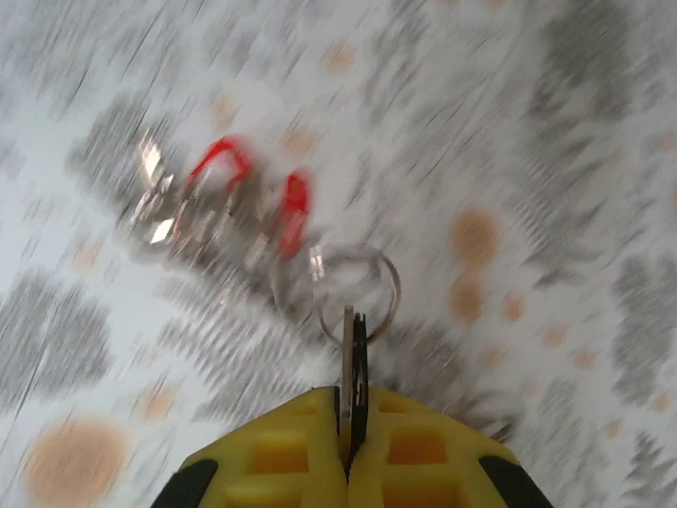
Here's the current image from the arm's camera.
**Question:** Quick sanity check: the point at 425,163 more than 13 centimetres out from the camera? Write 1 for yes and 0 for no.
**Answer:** 1

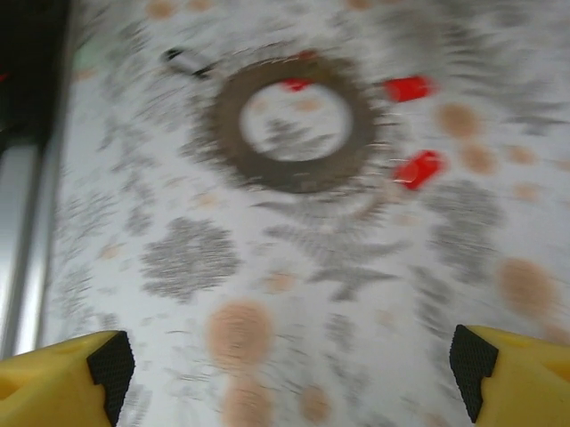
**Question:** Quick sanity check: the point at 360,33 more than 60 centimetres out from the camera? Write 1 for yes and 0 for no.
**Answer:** 0

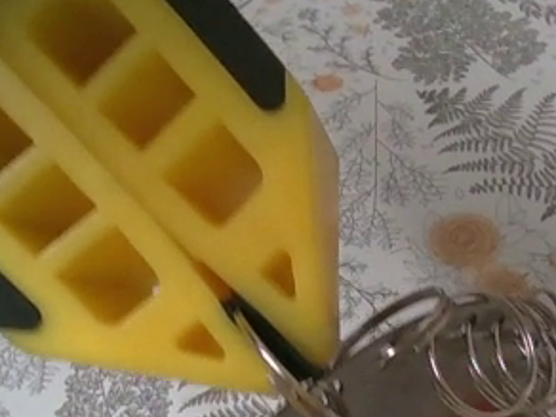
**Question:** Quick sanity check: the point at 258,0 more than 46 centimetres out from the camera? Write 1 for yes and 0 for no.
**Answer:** 1

